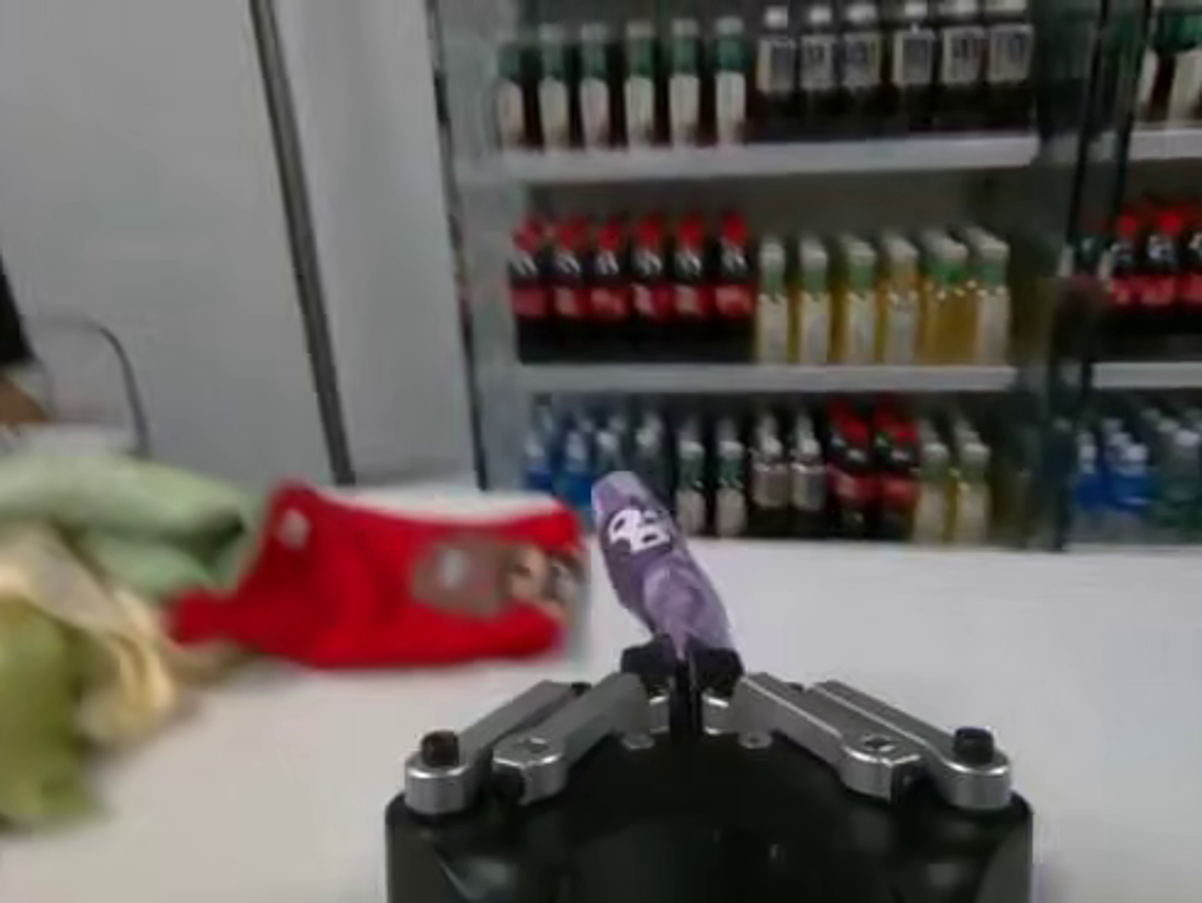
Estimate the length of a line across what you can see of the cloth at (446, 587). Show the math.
Physical size ≈ 22.5 cm
Opposite edges: (249, 572), (575, 597)
Size in the image = sqrt((575 - 249)^2 + (597 - 572)^2) = 327 px
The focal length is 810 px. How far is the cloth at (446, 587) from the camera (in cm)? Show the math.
Distance = focal length * physical size / size in the image = 810 * 22.5 / 327 = 55.7 cm
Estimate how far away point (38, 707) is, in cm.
44.4
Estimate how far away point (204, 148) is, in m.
1.948
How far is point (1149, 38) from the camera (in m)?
1.097
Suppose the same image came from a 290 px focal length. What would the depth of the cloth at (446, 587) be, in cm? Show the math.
Distance = focal length * physical size / size in the image = 290 * 22.5 / 327 = 20.0 cm
